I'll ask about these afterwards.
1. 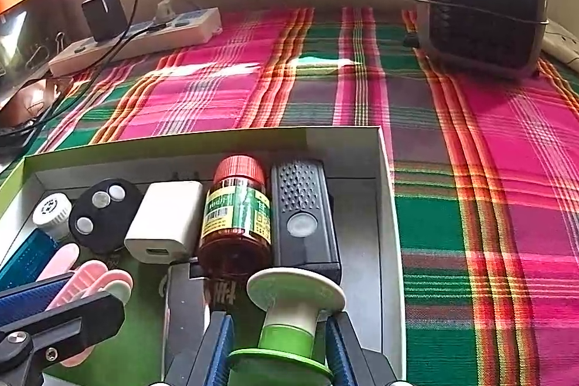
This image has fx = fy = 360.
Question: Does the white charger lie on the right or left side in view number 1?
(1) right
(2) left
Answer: 2

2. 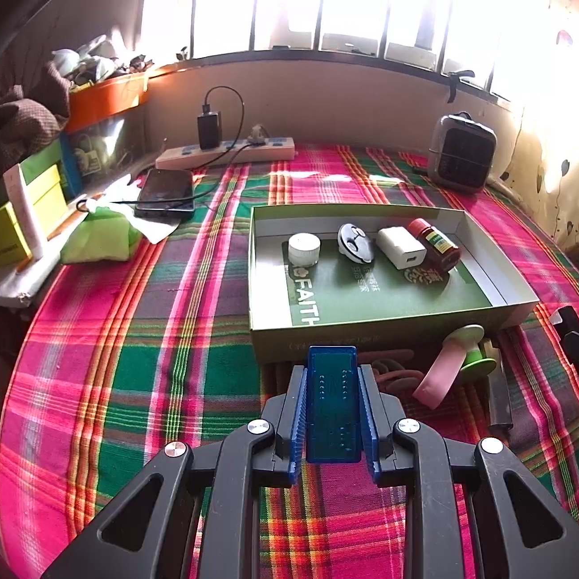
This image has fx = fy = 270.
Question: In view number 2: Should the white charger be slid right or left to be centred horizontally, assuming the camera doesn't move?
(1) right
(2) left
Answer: 2

